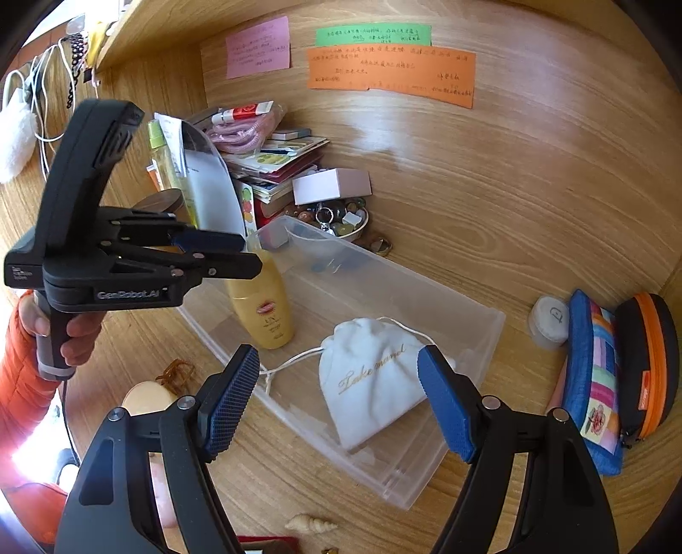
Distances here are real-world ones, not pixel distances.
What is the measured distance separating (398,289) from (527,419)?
186mm

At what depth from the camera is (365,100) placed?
0.26m

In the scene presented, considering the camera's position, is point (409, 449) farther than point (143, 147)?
No

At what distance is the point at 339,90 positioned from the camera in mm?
262

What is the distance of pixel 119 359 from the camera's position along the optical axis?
0.772 feet

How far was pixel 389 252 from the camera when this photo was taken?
0.36 metres

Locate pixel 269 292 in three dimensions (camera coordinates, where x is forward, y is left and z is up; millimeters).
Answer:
(201, 53, -7)

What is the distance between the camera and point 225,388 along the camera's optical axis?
79 mm

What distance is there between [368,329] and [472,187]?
19.6cm

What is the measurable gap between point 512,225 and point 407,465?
10.54 inches

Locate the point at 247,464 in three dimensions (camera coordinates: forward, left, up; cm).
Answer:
(17.3, 7.6, -15.2)

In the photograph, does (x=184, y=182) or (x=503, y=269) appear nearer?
(x=503, y=269)

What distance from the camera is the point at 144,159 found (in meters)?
0.34

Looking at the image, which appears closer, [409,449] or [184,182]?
[409,449]

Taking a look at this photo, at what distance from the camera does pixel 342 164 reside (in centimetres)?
33.3

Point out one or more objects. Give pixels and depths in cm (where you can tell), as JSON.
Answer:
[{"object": "seashell", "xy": [308, 524]}, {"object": "wooden desk", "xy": [491, 191], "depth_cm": 24.1}, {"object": "white cloth drawstring bag", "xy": [375, 376], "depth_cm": 18.4}, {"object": "blue patchwork pouch", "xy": [596, 383]}]

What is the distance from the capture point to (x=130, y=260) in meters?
0.11

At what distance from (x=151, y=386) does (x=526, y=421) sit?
0.750 feet
